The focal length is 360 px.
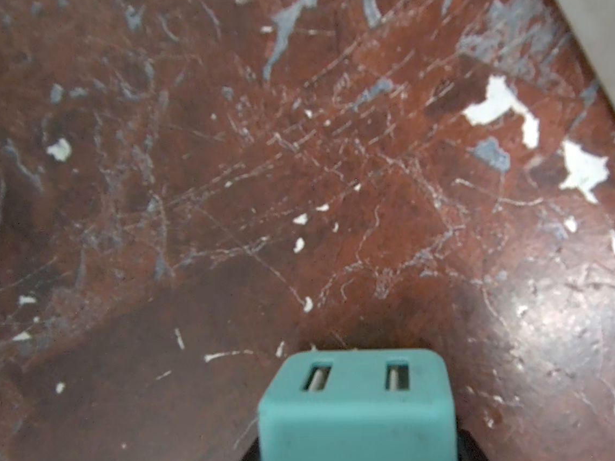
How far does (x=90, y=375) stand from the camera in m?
0.12

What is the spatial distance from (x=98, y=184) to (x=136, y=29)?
3.7cm

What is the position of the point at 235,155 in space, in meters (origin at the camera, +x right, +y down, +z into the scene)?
(-0.017, -0.017, 0.094)

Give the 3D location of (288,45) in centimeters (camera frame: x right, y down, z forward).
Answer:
(-0.3, -3.9, 8.6)

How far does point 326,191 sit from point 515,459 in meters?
0.08

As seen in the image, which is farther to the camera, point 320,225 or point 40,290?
point 40,290

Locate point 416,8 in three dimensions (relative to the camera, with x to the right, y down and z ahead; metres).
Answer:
(0.024, -0.045, 0.077)

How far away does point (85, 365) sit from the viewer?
0.381 ft

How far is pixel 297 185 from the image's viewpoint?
0.09 metres

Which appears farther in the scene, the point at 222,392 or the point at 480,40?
the point at 222,392

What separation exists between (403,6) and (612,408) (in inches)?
4.03

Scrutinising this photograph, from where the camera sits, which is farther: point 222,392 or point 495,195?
point 222,392

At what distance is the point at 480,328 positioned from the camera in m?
0.08

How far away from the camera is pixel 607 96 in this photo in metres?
0.07

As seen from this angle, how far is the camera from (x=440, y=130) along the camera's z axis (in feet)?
0.26

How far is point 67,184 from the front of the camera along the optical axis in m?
0.11

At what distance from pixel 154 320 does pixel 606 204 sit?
11.7 cm

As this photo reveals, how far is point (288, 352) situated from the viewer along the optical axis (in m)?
0.10

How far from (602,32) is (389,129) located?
0.04 m

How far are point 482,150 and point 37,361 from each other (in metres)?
0.14

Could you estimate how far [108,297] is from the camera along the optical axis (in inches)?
4.33
